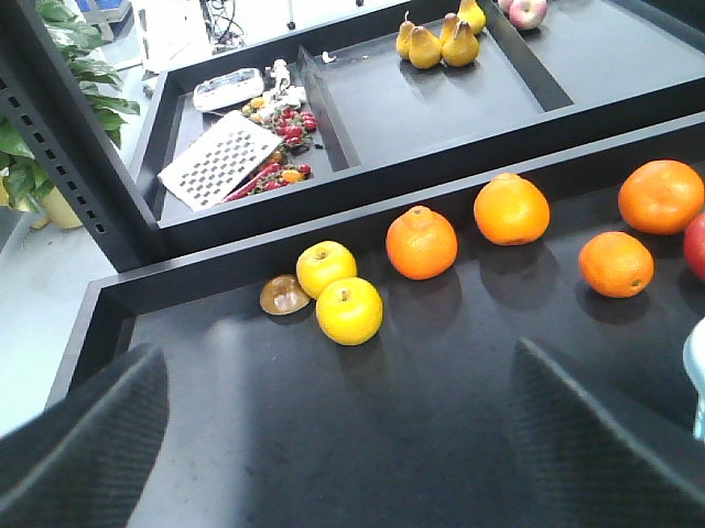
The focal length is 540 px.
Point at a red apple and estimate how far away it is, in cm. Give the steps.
Pixel: (694, 242)
Edges: (694, 219), (694, 273)
Size in pixels = 273 - 219 = 54 px
Physical size ≈ 6.0 cm
Depth = focal length × physical size / size in pixels = 540 × 6.0 / 54 = 60.0 cm
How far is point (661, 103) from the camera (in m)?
0.847
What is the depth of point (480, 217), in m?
0.726
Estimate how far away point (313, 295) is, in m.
0.723
